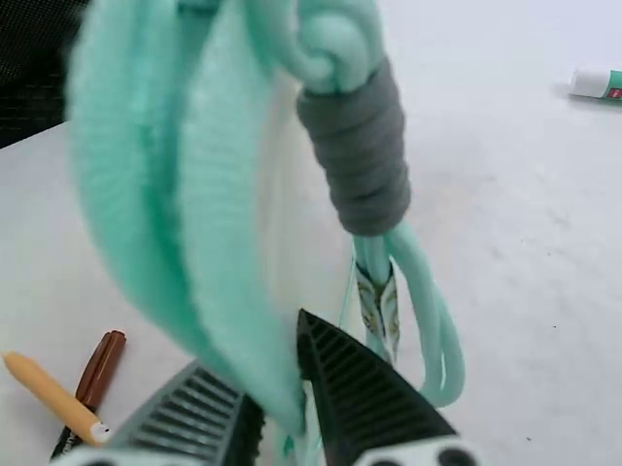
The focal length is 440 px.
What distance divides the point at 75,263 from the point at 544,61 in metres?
0.313

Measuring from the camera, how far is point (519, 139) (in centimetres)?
26.3

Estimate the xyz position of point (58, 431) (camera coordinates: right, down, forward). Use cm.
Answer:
(-11.5, 9.7, 21.1)

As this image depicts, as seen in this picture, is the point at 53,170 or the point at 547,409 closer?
the point at 547,409

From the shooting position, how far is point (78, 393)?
20.7 centimetres

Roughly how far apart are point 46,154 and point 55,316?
0.359 ft

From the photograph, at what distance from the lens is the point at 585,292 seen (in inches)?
8.68

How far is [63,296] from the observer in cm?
24.1

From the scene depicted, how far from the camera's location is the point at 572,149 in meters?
0.257

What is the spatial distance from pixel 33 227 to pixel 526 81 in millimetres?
314

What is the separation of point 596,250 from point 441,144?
0.099m

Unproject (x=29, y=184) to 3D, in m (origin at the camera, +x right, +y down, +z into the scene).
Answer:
(-0.167, -0.026, 0.274)

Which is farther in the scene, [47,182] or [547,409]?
[47,182]

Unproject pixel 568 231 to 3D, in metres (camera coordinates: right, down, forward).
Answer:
(0.141, 0.002, 0.235)

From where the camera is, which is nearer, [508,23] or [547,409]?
[547,409]

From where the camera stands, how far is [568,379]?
0.203 metres

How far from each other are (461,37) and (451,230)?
14.5 cm

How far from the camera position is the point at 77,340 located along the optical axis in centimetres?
23.0

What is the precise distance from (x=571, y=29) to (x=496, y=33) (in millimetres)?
51

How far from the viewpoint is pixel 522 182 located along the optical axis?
0.250 metres

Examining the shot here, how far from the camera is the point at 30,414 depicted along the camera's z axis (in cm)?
21.5
